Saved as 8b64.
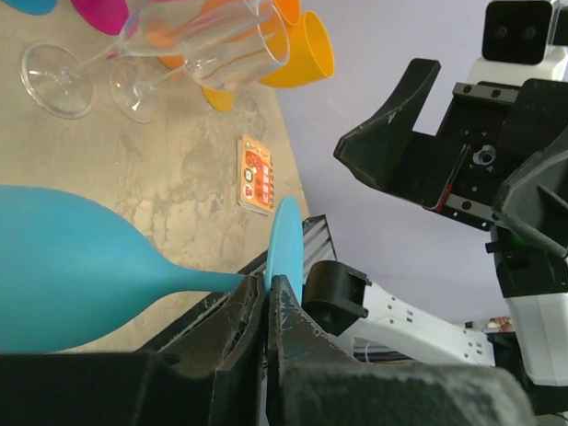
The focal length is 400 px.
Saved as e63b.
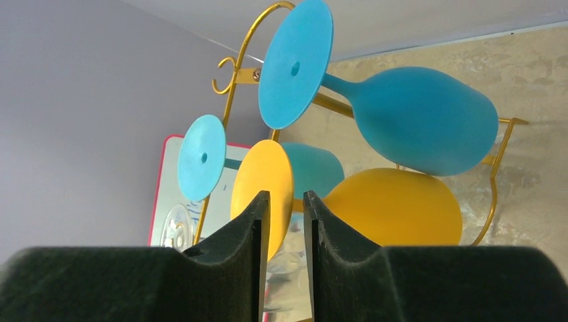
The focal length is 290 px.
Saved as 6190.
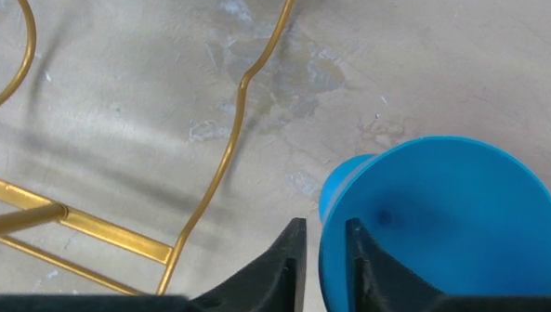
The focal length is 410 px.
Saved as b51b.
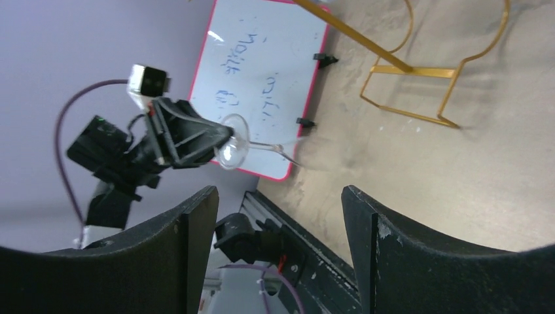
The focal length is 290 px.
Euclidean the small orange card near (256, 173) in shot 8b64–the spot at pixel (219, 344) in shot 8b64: 0.537 m
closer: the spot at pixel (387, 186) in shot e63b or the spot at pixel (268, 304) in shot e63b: the spot at pixel (387, 186) in shot e63b
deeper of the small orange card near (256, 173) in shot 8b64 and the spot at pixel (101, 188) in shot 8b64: the small orange card near (256, 173) in shot 8b64
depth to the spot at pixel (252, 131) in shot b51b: 0.673 m
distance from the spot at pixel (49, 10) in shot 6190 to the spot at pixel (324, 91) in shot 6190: 0.196 m
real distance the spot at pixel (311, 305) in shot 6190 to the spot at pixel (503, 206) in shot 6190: 0.183 m
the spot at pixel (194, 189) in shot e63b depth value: 0.245 m
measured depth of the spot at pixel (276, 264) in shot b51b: 0.606 m
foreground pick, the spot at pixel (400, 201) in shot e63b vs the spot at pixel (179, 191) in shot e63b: the spot at pixel (400, 201) in shot e63b
